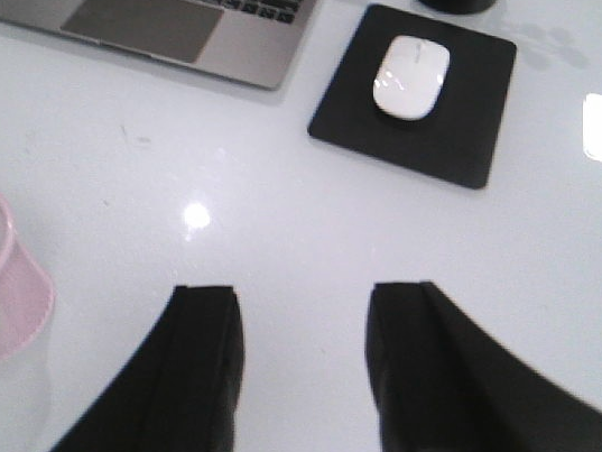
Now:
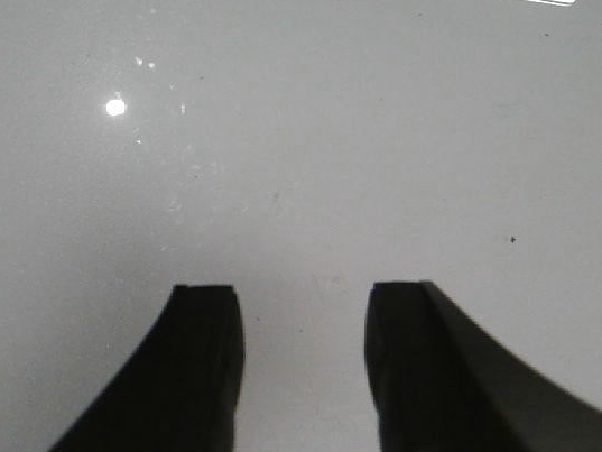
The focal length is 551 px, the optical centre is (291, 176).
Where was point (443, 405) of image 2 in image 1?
on the gripper
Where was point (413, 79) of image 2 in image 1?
hidden
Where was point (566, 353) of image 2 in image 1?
out of view
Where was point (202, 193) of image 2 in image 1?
out of view
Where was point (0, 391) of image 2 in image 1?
out of view
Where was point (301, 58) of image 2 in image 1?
hidden
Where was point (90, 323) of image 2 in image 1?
out of view
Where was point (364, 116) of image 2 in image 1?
hidden
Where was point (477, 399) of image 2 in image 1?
on the gripper
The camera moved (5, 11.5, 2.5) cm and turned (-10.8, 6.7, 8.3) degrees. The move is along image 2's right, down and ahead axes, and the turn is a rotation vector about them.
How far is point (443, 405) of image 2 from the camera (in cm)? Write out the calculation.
In image 1: it moves with the camera, so can't triangulate
Depth ≈ 8.0 cm
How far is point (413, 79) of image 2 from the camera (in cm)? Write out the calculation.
In image 1: hidden, so can't triangulate
Depth ≈ 39.1 cm
